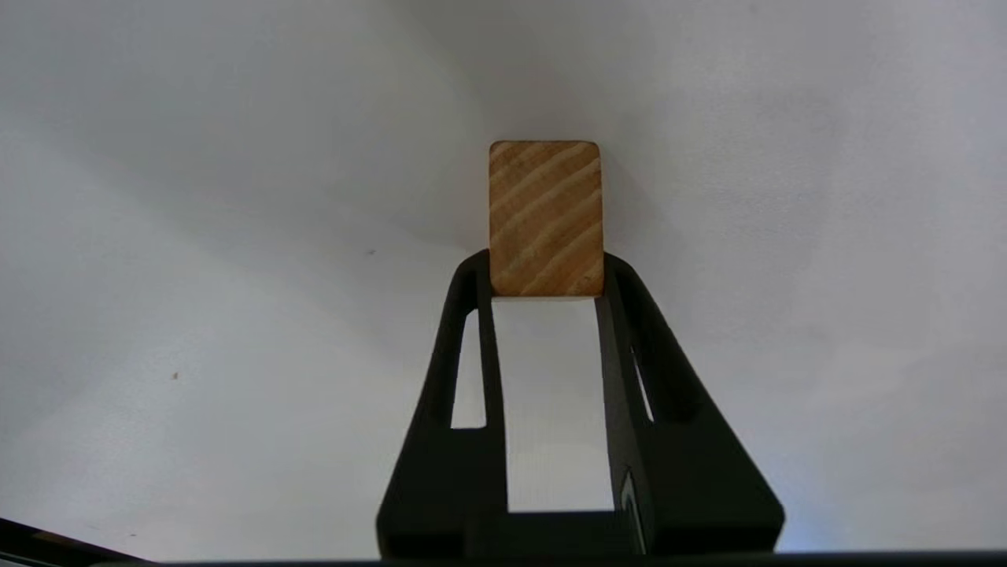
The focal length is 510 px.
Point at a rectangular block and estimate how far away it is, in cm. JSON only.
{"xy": [547, 242], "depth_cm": 10.6}
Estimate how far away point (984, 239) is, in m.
0.136
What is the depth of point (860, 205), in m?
0.128
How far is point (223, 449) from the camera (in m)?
0.195
